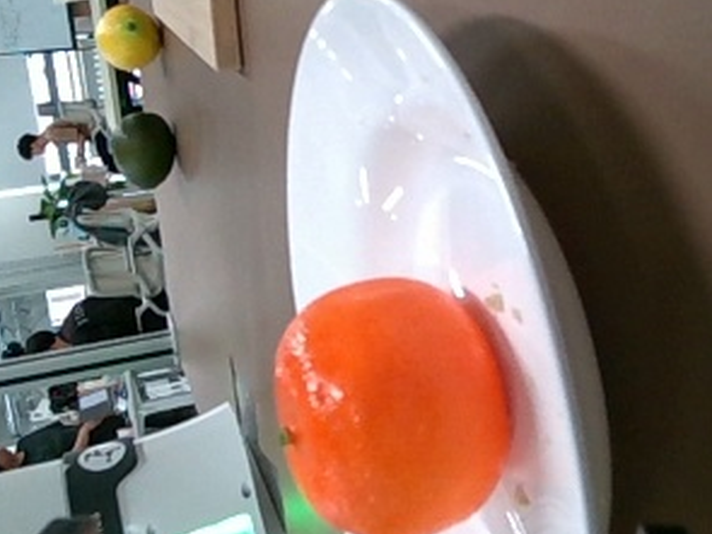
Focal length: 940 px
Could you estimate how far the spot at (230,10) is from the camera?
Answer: 56.7 centimetres, roughly.
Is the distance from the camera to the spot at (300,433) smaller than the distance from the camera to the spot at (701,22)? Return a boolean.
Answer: false
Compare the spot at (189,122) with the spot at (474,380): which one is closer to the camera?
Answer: The spot at (474,380) is closer to the camera.
